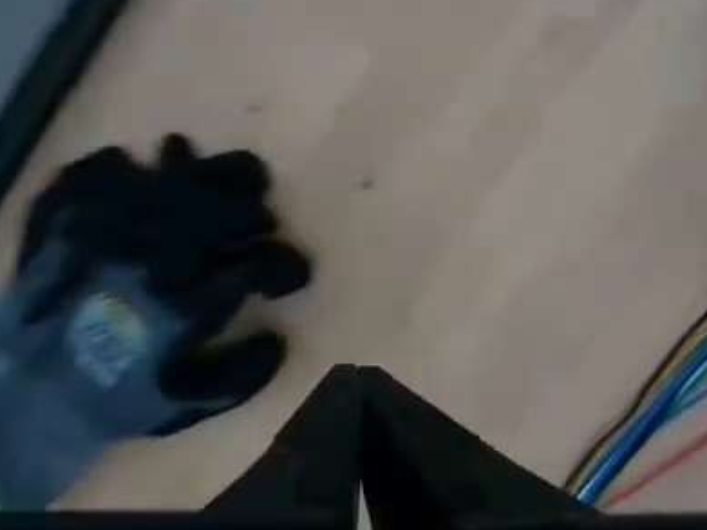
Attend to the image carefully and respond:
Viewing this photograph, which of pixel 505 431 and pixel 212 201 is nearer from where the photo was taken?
pixel 212 201

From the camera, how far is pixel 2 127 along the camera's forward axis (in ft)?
1.02

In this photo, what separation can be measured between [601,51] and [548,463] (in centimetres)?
20.8

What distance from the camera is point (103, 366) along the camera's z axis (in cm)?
29.7

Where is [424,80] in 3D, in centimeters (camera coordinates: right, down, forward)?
(3.5, -9.4, 30.7)

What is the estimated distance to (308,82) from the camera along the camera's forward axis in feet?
1.02

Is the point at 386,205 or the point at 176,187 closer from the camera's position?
the point at 176,187

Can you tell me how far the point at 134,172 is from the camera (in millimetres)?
288

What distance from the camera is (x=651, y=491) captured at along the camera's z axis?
0.30 m

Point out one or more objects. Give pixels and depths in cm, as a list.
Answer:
- glove (118, 321): 29.2 cm

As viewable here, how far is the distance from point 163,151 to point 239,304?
0.09 m

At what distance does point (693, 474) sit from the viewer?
11.74 inches

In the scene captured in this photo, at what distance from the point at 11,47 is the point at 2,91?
0.02m

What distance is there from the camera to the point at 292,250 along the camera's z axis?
30.1cm

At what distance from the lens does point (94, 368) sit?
298 mm

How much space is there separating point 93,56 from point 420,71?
0.586 feet

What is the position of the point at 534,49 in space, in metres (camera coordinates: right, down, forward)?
(0.090, -0.107, 0.304)
